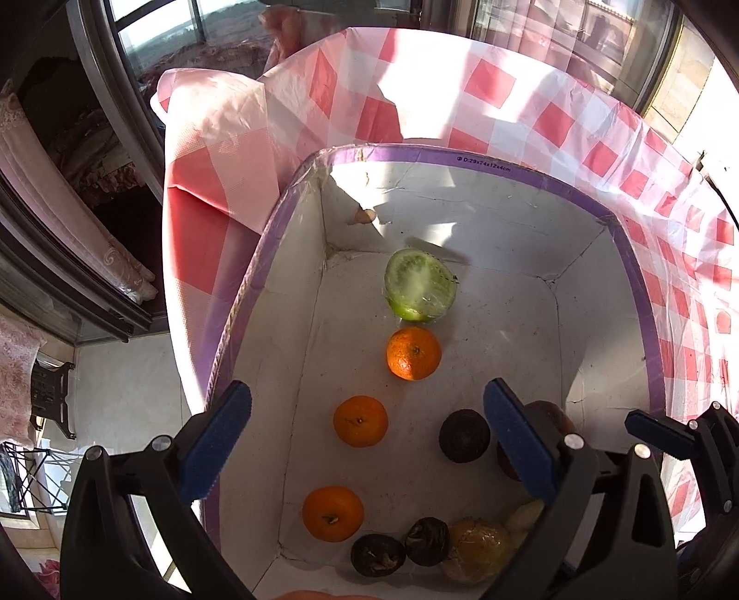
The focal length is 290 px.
The wrapped green fruit located at (420, 286) has a width of six centimetres.
The straight-line distance between the wrapped green fruit located at (420, 286) and the red-and-white checked cloth located at (508, 91) is twenty-nine centimetres.
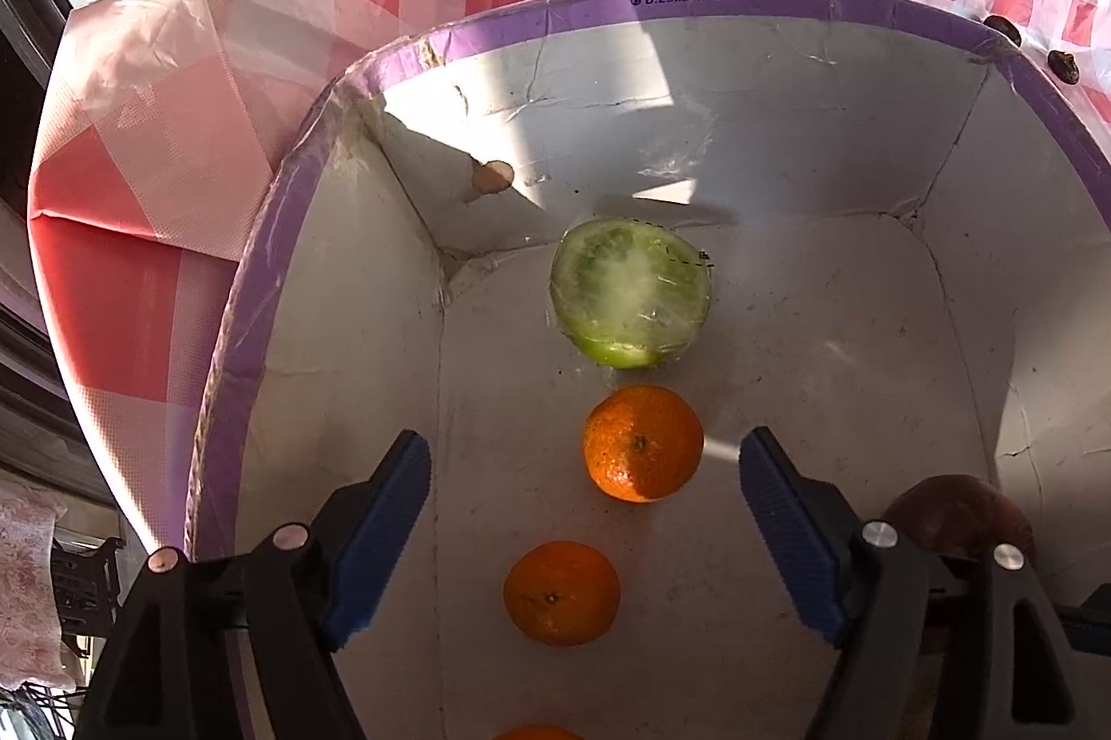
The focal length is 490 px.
The wrapped green half-fruit located at (629, 290) has a width of six centimetres.
The straight-line distance between the white box located at (748, 104) and the wrapped green half-fruit located at (629, 290) is eight centimetres.
